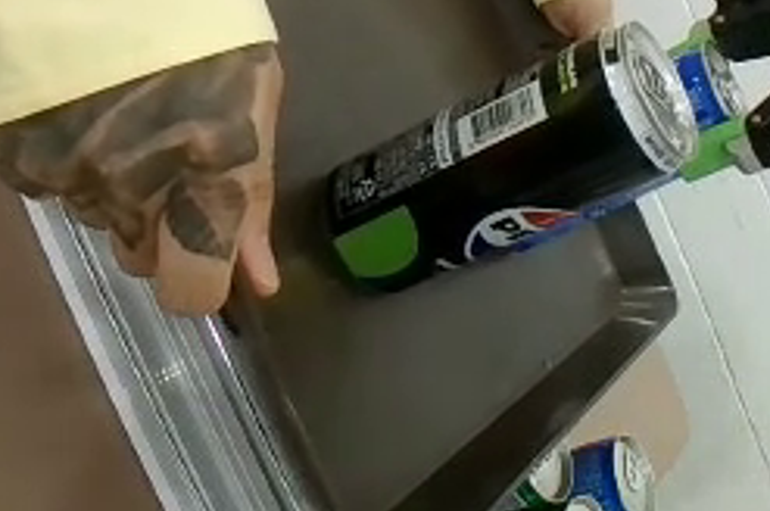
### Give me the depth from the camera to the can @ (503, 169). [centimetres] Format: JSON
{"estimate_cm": 42.2}

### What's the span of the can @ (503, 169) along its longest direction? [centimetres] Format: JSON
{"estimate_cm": 15.3}

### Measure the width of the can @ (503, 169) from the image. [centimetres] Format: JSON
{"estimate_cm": 5.9}

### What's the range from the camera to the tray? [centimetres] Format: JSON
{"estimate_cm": 49.0}

